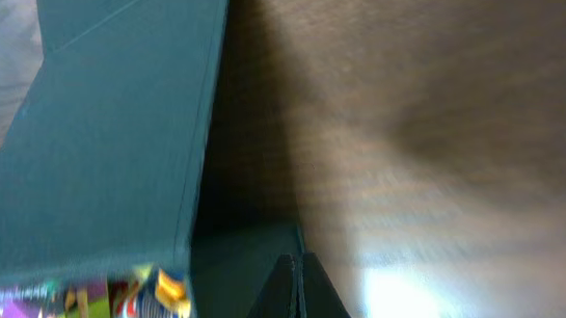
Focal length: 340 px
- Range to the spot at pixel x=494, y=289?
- Approximately 13.6 cm
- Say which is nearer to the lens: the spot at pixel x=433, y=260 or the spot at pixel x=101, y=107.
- The spot at pixel x=433, y=260
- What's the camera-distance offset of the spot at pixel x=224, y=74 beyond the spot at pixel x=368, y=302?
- Approximately 4.0 cm
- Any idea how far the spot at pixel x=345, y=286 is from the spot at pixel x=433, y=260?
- Approximately 4.4 cm
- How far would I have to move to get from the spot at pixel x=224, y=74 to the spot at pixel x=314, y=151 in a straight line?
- Approximately 7.4 cm
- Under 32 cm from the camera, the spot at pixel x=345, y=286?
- Yes
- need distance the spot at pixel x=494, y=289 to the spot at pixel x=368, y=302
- Approximately 5.5 cm
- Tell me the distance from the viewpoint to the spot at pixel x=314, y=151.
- Approximately 17.4 cm
